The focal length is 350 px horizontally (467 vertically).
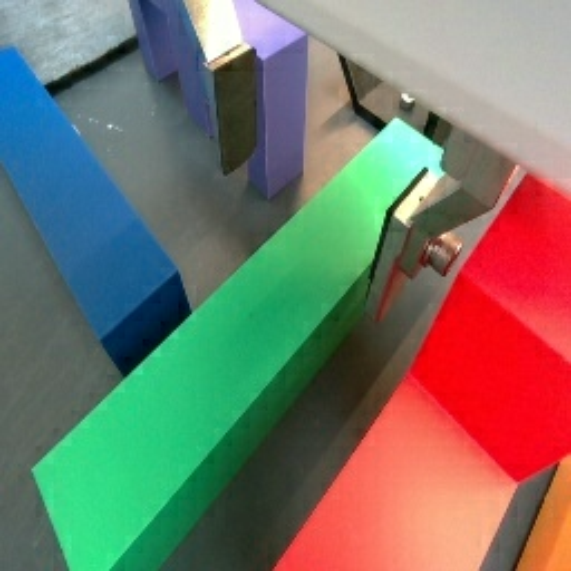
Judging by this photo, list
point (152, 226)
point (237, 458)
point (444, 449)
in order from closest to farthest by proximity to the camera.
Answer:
1. point (444, 449)
2. point (237, 458)
3. point (152, 226)

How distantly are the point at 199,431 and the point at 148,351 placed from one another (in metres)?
0.053

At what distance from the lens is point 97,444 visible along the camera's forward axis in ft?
0.376

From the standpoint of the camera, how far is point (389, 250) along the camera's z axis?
4.75 inches

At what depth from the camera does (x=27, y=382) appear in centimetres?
16.4

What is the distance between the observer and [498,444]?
0.254 ft

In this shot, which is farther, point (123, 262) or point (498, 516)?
point (123, 262)

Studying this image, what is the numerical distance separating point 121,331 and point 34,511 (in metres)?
0.066

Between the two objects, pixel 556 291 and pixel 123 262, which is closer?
pixel 556 291

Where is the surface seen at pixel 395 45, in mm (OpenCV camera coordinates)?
(21, -33, 64)

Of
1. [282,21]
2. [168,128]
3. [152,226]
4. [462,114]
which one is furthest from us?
[168,128]

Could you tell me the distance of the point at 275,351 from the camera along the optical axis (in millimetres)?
129

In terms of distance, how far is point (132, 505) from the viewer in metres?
0.107

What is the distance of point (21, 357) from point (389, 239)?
17.6cm

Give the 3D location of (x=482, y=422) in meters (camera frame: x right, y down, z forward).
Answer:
(0.046, 0.023, 0.078)

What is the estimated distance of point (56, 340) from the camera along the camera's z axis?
174mm

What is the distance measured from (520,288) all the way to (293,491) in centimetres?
10.7

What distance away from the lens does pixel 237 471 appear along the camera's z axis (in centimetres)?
14.5

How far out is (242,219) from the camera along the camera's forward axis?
0.679 ft

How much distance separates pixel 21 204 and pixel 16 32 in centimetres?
11.0

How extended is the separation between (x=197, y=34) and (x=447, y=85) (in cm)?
11.5

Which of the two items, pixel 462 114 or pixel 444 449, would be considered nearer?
pixel 462 114

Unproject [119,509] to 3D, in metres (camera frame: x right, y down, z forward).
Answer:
(-0.049, 0.051, 0.106)
